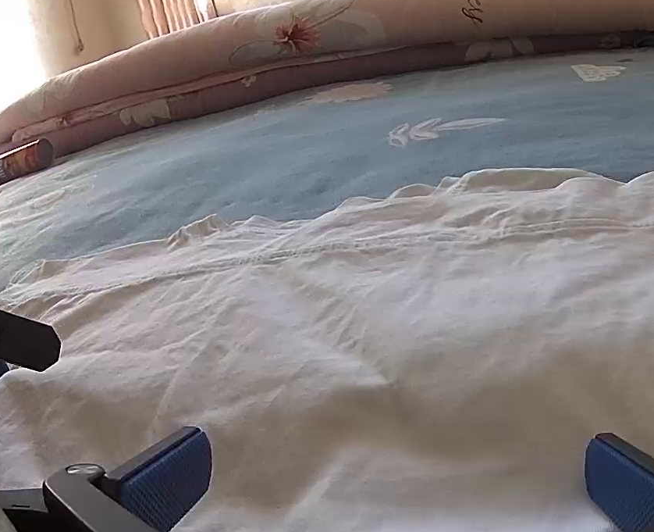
The camera depth at point (x=433, y=441) is 162 mm.
Point (x=535, y=523) is at a depth of 126 mm.
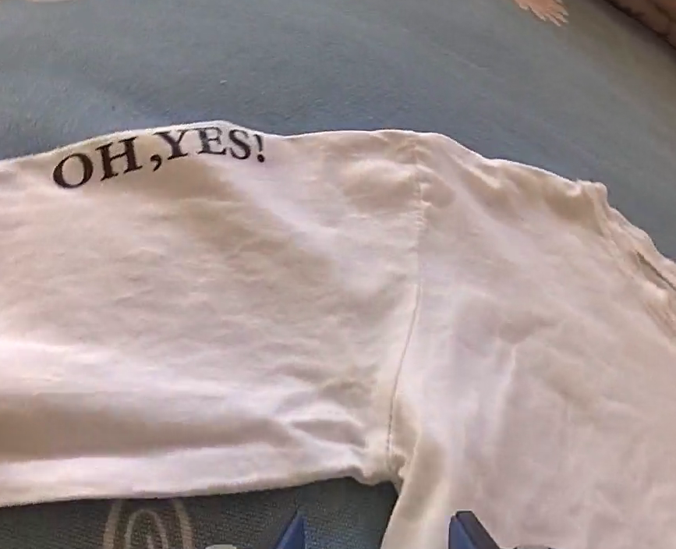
The camera depth at point (x=582, y=336) is 270 mm.
Point (x=268, y=372) is at a depth of 190 mm.
